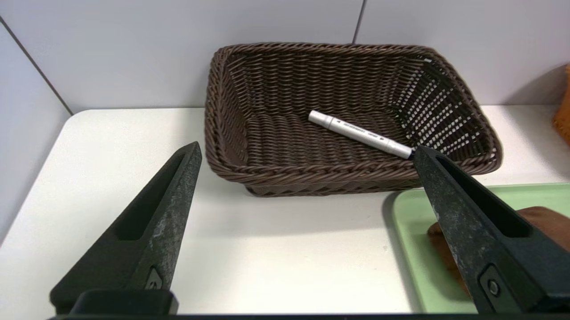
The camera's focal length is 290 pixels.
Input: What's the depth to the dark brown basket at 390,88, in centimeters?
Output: The dark brown basket at 390,88 sits 41 centimeters from the camera.
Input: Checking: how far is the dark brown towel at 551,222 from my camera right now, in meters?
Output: The dark brown towel at 551,222 has a depth from the camera of 0.27 meters.
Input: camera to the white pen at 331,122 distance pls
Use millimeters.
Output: From the viewpoint of this photo, the white pen at 331,122 is 392 millimeters away.
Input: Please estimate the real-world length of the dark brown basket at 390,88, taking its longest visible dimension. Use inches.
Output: The estimate for the length of the dark brown basket at 390,88 is 12 inches.
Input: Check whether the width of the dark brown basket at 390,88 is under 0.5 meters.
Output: yep
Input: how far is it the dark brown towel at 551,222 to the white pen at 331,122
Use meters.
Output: The direct distance between the dark brown towel at 551,222 and the white pen at 331,122 works out to 0.25 meters.
